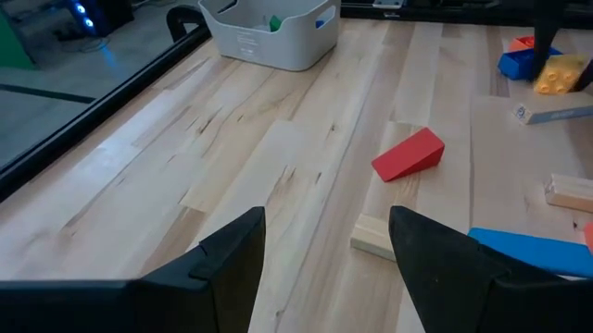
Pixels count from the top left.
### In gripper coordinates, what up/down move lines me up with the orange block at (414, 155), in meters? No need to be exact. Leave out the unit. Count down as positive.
0.03

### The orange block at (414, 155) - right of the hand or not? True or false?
True

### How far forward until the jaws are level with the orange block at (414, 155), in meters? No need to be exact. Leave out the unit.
0.18

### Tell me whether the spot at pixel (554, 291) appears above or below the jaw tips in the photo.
Below

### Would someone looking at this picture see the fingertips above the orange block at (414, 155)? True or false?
False

